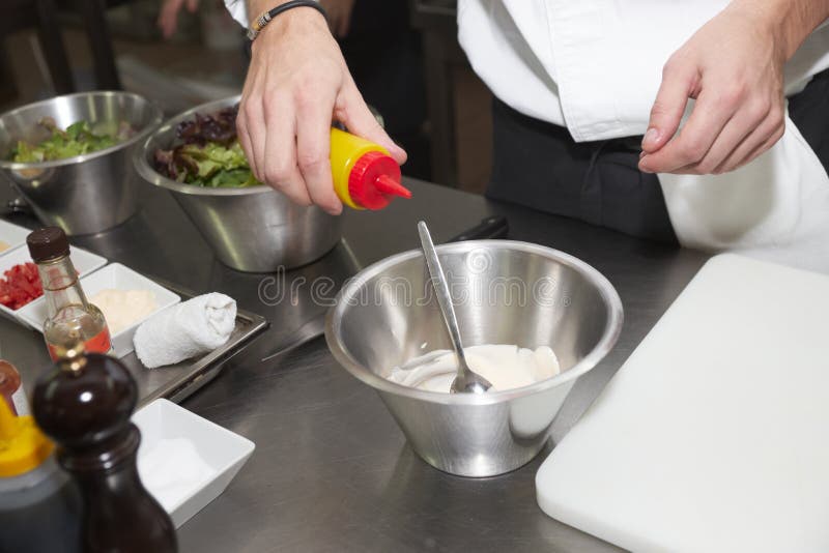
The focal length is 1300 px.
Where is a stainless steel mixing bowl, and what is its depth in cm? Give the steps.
Pixel: (485, 317)
Endpoints: (338, 360), (620, 323)
Span in the image = sqrt((620 - 338)^2 + (360 - 323)^2) = 284 px
True span: about 22.6 cm
Depth = focal length * true span / span in the image = 1300 * 22.6 / 284 = 103.5 cm
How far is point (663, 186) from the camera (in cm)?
122.9
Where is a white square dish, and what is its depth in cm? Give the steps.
Pixel: (109, 282)
Endpoints: (18, 313), (175, 294)
Span in the image = sqrt((175 - 18)^2 + (313 - 294)^2) = 158 px
True span: about 15.0 cm
Depth = focal length * true span / span in the image = 1300 * 15.0 / 158 = 123.4 cm
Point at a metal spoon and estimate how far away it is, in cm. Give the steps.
Pixel: (449, 318)
Endpoints: (422, 221), (472, 393)
Span in the image = sqrt((472 - 422)^2 + (393 - 221)^2) = 179 px
True span: about 13.9 cm
Depth = focal length * true span / span in the image = 1300 * 13.9 / 179 = 100.9 cm
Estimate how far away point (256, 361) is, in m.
1.151
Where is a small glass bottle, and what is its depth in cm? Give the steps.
Pixel: (65, 296)
Endpoints: (39, 229), (88, 351)
Span in the image = sqrt((88 - 39)^2 + (351 - 229)^2) = 131 px
True span: about 11.2 cm
Depth = focal length * true span / span in the image = 1300 * 11.2 / 131 = 111.1 cm
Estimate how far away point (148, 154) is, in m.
1.344
